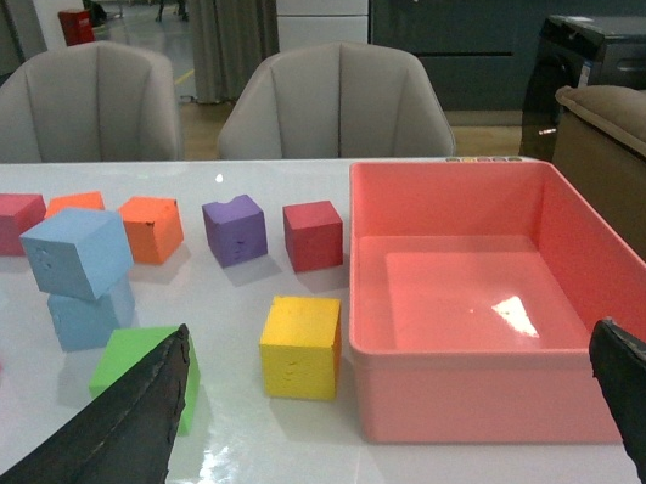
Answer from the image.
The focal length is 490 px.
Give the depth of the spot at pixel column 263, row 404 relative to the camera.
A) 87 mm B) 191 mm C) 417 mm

C

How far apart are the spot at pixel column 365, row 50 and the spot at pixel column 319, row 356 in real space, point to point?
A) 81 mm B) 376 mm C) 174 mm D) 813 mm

D

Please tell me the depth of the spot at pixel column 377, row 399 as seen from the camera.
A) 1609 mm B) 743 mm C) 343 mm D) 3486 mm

C

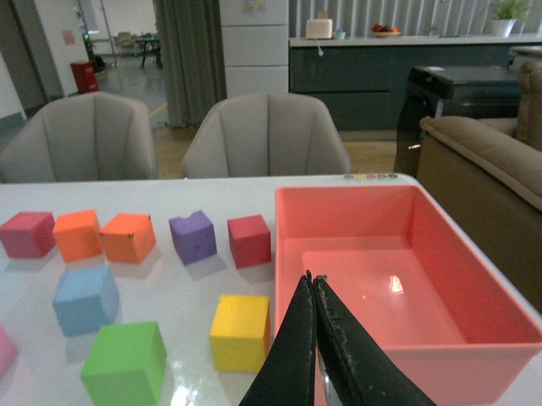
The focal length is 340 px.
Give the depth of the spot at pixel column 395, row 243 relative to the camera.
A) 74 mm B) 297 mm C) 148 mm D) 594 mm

D

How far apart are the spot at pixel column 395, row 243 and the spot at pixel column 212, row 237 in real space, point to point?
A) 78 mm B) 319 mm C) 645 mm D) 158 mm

B

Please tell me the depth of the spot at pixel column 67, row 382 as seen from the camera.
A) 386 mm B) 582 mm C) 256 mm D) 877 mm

A

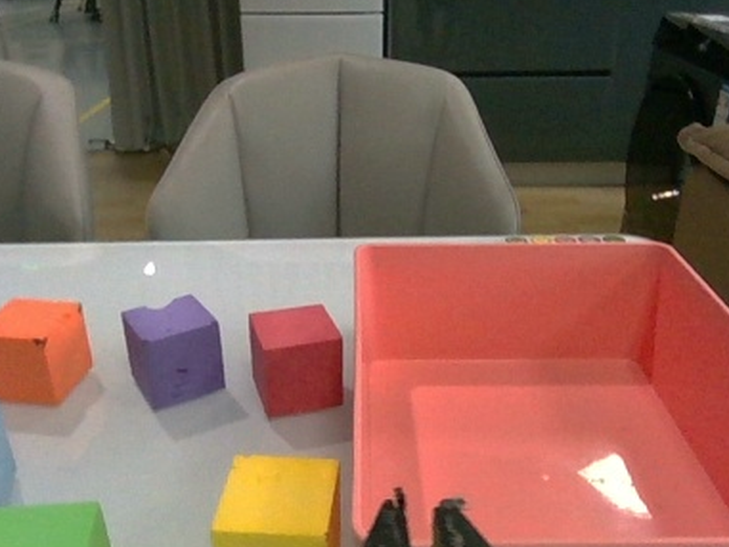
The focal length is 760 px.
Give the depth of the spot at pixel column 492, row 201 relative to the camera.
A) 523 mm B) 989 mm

B

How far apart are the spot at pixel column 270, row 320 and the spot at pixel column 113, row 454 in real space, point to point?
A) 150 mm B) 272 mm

A

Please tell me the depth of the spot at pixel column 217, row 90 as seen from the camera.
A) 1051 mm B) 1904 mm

A

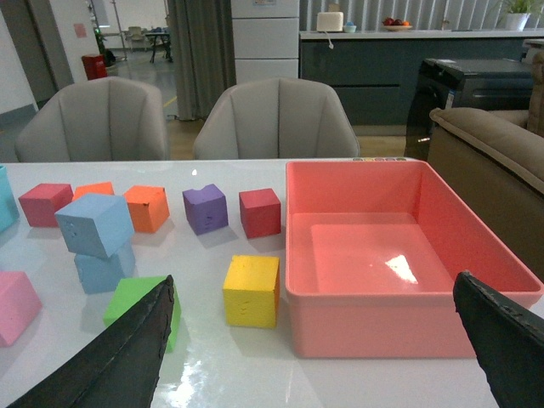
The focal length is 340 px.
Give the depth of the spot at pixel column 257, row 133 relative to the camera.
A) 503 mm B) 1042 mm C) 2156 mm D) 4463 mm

B

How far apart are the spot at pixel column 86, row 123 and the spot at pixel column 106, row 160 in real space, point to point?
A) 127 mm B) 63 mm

A

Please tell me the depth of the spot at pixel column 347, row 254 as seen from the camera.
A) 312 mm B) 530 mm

B

